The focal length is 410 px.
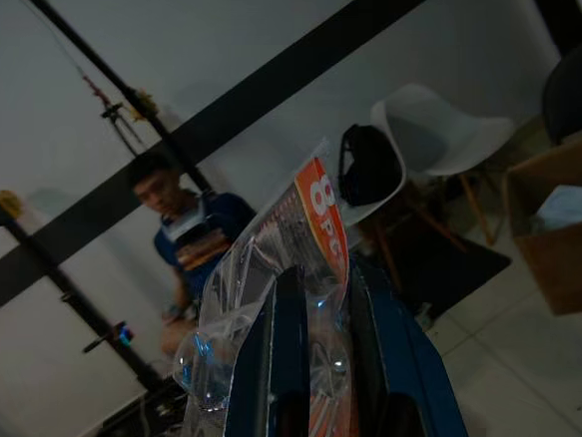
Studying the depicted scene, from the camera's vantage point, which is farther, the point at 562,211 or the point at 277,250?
the point at 562,211

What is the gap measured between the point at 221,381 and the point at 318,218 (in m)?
0.06

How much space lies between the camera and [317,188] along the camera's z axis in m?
0.12

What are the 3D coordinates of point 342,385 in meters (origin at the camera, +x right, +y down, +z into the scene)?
(0.011, 0.035, 0.086)

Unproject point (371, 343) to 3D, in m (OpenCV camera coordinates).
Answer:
(0.015, 0.024, 0.077)

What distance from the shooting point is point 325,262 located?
106mm

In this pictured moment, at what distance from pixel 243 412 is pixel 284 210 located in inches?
2.72

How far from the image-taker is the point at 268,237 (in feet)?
0.43

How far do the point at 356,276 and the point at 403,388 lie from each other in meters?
0.03

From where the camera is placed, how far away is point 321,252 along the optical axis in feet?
0.35

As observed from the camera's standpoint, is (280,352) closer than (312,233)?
Yes

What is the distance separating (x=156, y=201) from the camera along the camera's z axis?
1386 mm

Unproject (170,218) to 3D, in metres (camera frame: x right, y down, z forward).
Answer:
(-0.425, 0.001, 1.434)

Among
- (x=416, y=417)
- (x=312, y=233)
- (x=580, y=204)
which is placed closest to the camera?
(x=416, y=417)

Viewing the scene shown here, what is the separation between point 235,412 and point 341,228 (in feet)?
0.17

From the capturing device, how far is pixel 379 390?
0.07 m

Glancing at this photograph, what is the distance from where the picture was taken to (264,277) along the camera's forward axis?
12.8cm

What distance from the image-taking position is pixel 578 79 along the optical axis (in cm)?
91.0

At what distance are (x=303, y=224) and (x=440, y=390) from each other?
59 millimetres

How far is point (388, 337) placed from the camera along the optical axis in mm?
77

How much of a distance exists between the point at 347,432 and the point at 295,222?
0.06 metres

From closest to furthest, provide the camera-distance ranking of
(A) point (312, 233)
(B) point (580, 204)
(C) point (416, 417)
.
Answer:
(C) point (416, 417)
(A) point (312, 233)
(B) point (580, 204)

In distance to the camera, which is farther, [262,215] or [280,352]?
[262,215]
